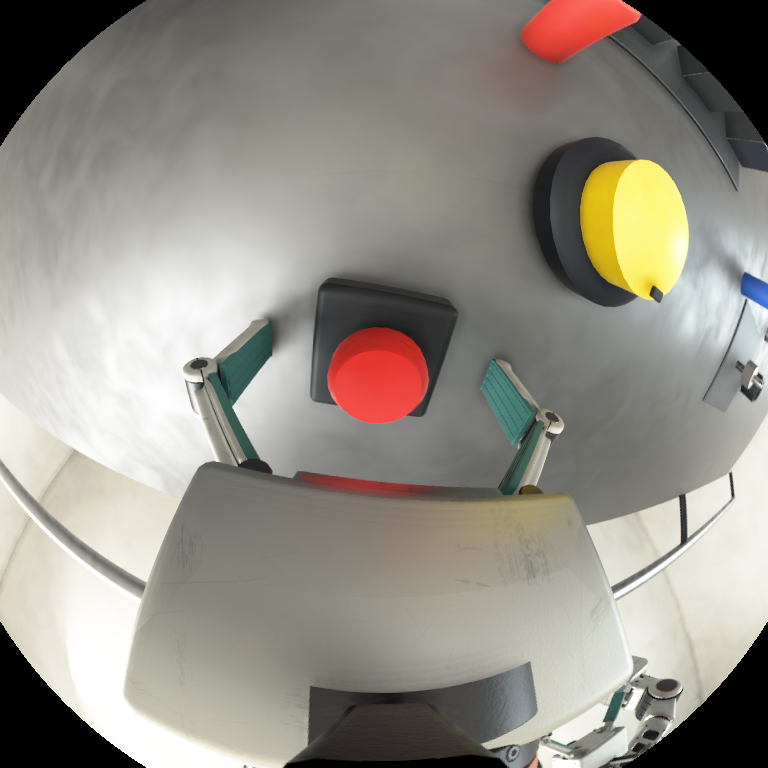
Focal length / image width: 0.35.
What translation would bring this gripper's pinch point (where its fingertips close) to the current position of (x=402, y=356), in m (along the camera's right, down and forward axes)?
(0.009, 0.007, -0.058)

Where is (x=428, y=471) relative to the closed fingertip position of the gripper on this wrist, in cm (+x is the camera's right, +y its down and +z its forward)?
(4.1, 9.8, 6.3)

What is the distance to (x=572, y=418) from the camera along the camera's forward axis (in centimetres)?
20.6

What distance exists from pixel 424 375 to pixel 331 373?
1.66 inches

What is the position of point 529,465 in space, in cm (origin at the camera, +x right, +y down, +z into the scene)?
(5.6, 3.2, 9.2)

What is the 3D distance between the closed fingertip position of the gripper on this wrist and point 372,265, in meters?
0.056

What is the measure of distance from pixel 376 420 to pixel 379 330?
44mm

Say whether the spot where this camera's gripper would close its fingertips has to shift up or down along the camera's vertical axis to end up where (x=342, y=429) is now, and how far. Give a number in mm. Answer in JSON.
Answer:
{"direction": "down", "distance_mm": 54}

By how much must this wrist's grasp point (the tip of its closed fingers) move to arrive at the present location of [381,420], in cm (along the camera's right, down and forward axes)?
(0.0, 3.7, -3.9)

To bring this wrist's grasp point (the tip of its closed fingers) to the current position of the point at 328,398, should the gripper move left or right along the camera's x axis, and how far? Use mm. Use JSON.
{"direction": "left", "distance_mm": 32}

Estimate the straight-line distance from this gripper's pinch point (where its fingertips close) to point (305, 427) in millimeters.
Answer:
86

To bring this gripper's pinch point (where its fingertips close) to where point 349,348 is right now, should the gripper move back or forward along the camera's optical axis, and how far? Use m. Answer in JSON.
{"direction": "back", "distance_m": 0.056}

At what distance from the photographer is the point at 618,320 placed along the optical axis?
0.153 meters

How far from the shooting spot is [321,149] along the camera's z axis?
10.3 cm

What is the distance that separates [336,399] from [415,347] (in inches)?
1.72

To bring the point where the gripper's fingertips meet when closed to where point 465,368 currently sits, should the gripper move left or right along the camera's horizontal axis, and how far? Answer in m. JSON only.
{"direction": "right", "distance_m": 0.055}

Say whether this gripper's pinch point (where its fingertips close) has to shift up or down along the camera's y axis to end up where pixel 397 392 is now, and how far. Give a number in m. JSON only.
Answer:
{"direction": "down", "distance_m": 0.023}

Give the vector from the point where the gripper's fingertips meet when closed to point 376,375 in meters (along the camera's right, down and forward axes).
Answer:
(-0.002, 0.015, -0.053)

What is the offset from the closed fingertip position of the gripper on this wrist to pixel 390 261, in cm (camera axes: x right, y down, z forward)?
(0.4, -4.8, -3.2)

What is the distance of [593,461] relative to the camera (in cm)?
24.6
